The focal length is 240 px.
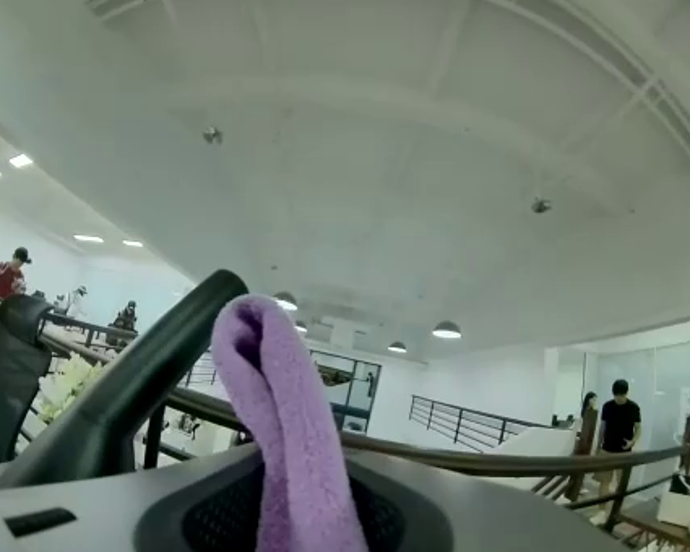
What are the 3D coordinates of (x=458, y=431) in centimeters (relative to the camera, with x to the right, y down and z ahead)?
(266.1, 327.9, 464.3)

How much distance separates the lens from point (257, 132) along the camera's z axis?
2579 mm

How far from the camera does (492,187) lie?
280.3cm

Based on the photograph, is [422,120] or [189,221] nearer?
[422,120]

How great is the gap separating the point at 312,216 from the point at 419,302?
2.919 metres

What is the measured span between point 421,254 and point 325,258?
5.536 feet

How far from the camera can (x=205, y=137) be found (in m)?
1.894

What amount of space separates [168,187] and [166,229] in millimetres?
651

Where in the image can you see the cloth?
(288, 461)

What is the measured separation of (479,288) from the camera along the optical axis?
4.383 meters

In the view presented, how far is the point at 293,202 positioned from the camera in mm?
3519

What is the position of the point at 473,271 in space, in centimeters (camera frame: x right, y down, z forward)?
(219.0, -11.6, 411.7)

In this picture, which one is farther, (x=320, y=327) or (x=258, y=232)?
(x=320, y=327)

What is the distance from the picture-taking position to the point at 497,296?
4384 millimetres

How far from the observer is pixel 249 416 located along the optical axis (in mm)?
79

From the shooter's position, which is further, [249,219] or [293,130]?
[249,219]

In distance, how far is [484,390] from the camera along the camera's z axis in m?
4.725

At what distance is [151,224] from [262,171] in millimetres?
1616
